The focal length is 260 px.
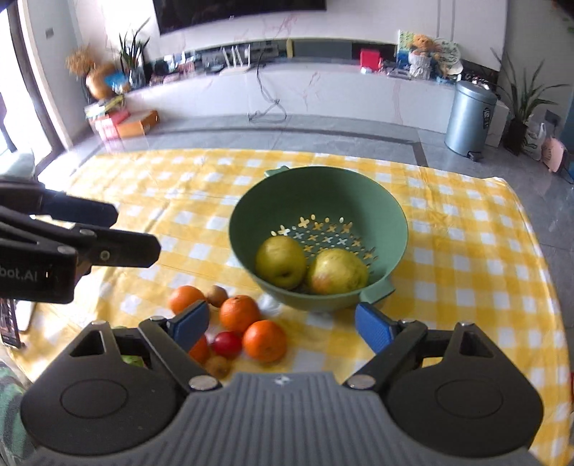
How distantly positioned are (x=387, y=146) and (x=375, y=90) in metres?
0.39

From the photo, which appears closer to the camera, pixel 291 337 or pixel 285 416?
pixel 285 416

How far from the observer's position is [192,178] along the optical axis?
1.663ft

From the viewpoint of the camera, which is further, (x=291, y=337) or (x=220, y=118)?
(x=220, y=118)

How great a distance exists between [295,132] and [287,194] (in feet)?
4.02

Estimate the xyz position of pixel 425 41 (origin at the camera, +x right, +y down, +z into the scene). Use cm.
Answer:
(86.6, -121.7, 111.0)

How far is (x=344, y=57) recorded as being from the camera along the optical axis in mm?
1461

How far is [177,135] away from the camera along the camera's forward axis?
1621 mm

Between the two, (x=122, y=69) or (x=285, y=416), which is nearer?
(x=285, y=416)

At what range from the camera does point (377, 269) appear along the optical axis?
1.014 feet

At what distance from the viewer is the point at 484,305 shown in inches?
10.74

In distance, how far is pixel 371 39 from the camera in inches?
50.60

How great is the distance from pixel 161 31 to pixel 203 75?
570 mm

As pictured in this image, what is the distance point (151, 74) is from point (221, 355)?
2.44 m

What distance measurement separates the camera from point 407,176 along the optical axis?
0.46 m

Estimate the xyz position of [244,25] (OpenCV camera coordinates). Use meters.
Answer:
(-0.261, -1.475, 1.386)

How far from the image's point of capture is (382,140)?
1.33 m
